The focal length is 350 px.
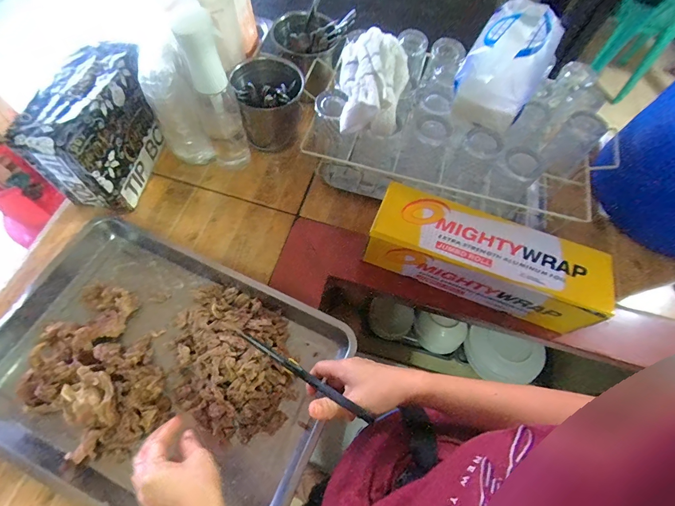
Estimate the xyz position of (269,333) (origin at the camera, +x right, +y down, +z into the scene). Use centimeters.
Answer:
(-10.4, 12.4, 53.0)

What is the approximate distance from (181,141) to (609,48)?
2.616 m

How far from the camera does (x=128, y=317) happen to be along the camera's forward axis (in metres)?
0.548

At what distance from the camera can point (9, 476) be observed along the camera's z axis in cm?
45.3

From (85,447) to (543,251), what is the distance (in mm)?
702

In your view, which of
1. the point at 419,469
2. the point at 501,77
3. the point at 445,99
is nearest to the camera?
the point at 419,469

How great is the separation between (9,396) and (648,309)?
1046mm

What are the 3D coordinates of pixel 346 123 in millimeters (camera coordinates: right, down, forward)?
(14, -201, 536)

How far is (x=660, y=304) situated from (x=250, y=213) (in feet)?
2.509

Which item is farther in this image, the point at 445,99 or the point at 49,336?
the point at 445,99

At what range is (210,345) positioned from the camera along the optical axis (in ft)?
1.635

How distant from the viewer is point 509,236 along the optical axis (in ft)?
1.727

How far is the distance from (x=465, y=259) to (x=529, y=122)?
28.3 cm

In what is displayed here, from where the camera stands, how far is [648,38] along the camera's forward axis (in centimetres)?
183.0

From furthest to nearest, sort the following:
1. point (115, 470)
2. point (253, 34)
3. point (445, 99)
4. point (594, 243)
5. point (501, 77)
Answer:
point (253, 34), point (594, 243), point (445, 99), point (501, 77), point (115, 470)

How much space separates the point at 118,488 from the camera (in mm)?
453

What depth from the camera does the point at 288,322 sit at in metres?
0.561

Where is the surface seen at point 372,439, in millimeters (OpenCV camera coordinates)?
(42, 220, 408)

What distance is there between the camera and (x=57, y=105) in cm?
51.0

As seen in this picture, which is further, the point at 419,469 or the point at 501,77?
the point at 501,77

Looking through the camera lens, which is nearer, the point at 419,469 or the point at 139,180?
the point at 419,469

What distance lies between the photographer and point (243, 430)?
0.490 meters

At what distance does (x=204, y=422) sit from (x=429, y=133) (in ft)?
1.798
